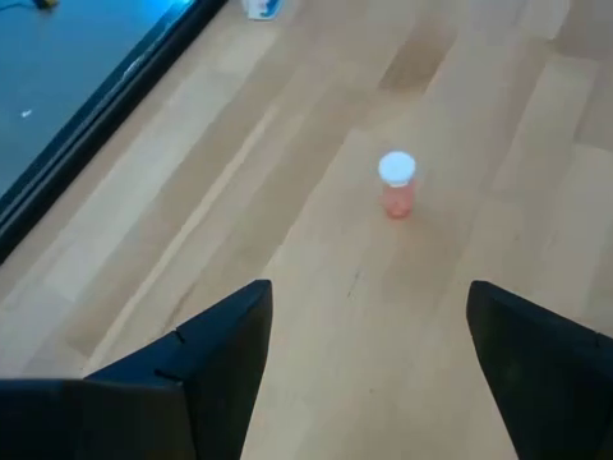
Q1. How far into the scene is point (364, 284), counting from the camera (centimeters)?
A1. 32.8 cm.

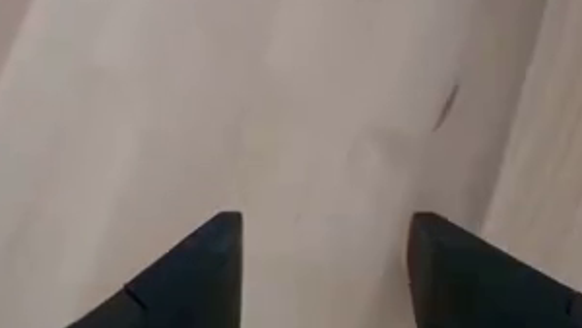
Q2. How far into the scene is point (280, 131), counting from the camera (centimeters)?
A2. 32.5 cm.

